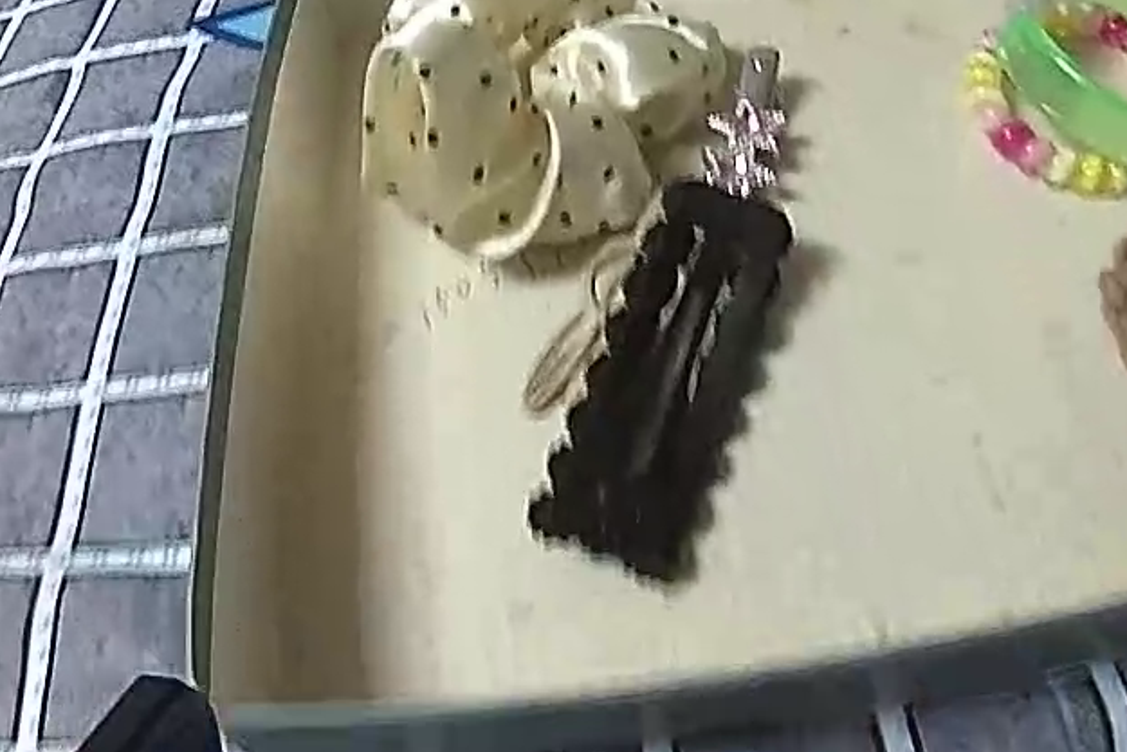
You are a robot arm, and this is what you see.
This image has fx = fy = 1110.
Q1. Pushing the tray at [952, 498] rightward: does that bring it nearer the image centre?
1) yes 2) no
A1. 2

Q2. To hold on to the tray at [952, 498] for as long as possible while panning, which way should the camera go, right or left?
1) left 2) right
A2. 2

